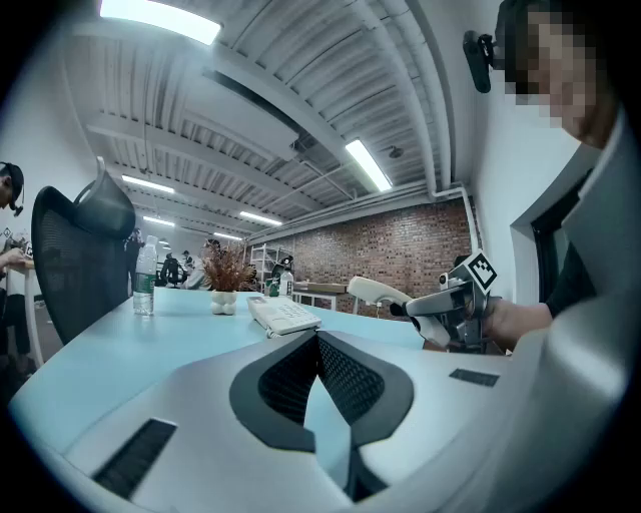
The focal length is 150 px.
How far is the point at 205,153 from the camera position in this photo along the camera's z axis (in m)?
1.877

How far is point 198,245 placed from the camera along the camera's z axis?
165.67 inches

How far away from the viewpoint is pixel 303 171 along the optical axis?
279.6 centimetres

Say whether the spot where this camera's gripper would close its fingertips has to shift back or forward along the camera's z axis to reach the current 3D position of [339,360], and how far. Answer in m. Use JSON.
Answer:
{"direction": "back", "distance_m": 0.035}

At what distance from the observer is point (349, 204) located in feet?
10.990

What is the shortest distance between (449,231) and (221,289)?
3507 millimetres

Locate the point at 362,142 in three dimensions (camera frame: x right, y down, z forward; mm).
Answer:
(499, -1365, 1532)

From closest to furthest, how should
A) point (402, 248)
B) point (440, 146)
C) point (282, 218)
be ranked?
point (440, 146)
point (402, 248)
point (282, 218)

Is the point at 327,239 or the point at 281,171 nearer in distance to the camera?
the point at 281,171

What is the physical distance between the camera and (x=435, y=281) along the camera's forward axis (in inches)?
98.45

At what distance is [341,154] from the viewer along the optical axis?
1973 millimetres

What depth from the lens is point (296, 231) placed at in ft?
15.325

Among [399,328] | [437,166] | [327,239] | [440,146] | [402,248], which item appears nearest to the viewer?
[399,328]

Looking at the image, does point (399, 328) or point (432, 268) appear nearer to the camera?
point (399, 328)

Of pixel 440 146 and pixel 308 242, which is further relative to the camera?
pixel 308 242

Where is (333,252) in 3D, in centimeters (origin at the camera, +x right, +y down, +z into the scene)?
(33.4, -8.8, 400.7)

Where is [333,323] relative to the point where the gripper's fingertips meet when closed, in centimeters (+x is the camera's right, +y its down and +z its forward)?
(3.7, 18.5, 40.1)

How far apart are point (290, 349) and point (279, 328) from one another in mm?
314

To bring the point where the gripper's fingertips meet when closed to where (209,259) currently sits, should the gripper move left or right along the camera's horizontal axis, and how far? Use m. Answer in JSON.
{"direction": "left", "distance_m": 0.394}

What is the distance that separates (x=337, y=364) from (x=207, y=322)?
18.48 inches

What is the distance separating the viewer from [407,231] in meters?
2.919

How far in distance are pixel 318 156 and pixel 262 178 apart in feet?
4.037

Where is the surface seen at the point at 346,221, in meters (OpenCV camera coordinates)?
(0.668, -0.901, 3.867)

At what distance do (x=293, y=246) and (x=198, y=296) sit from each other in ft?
14.075

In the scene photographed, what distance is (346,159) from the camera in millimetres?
2084

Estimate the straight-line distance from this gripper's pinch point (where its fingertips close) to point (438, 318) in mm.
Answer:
235

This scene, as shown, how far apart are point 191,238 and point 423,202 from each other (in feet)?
21.110
